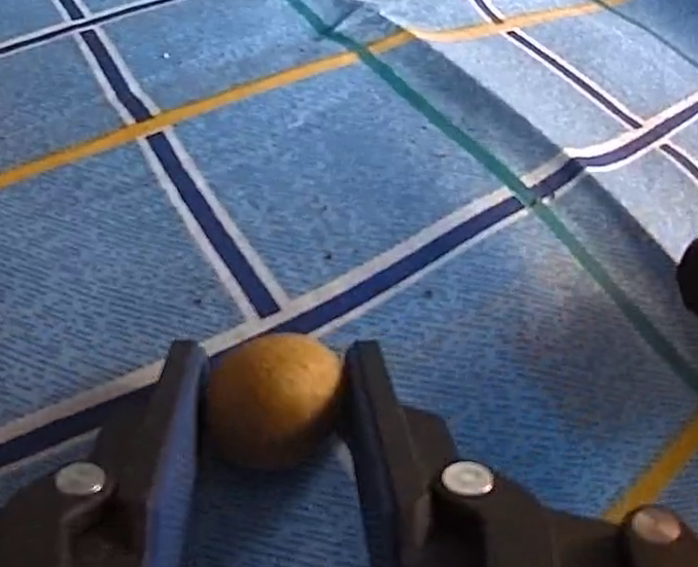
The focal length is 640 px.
Tell which is farther away: the tan longan at (274, 399) or the blue checked tablecloth at (395, 75).
The blue checked tablecloth
Need the closer of the spot at (665, 416) and the spot at (224, 147) to the camera.
The spot at (665, 416)
I'm wondering how far the blue checked tablecloth at (395, 75) is from the spot at (64, 337). Use inches.
Approximately 5 inches
Estimate the distance between the camera and the spot at (673, 68). Use inches.
Approximately 10 inches
Camera-to-spot at (647, 293) range? Use inches.
Approximately 6 inches
